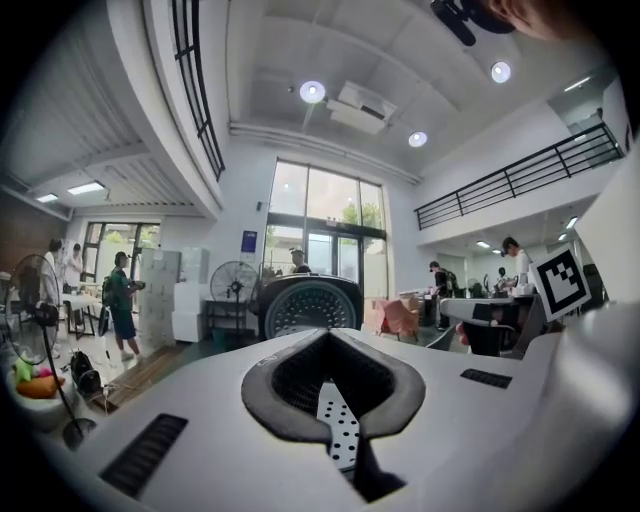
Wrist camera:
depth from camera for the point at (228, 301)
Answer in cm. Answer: 245.2 centimetres, roughly.
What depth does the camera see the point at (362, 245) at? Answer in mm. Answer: Close to 4222 millimetres.
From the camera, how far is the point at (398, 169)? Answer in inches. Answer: About 168.9 inches from the camera.
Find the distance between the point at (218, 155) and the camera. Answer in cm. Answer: Approximately 245.6 centimetres.
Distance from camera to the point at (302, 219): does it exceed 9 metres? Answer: no
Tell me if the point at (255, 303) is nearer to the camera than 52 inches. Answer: no
